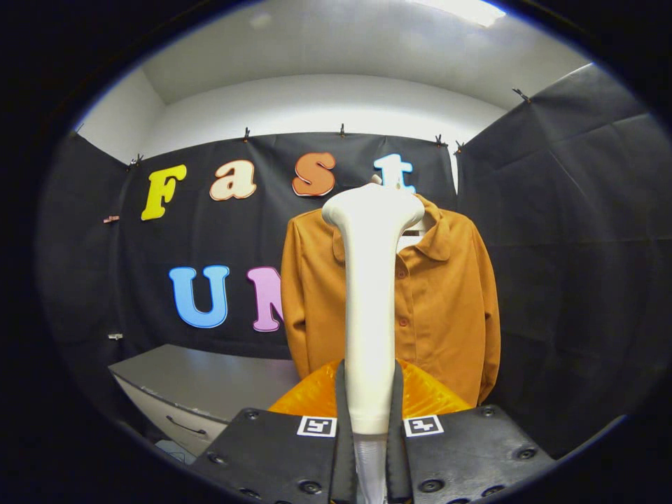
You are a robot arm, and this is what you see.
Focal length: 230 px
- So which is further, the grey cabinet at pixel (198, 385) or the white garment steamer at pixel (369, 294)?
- The grey cabinet is further.
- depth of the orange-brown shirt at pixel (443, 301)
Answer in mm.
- The camera is 384 mm from the orange-brown shirt at pixel (443, 301).
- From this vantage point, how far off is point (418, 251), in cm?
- 40.1 cm.
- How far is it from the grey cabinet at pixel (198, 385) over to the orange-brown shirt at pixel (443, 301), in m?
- Close to 0.573 m.
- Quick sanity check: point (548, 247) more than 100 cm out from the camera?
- No
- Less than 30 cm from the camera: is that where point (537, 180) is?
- No
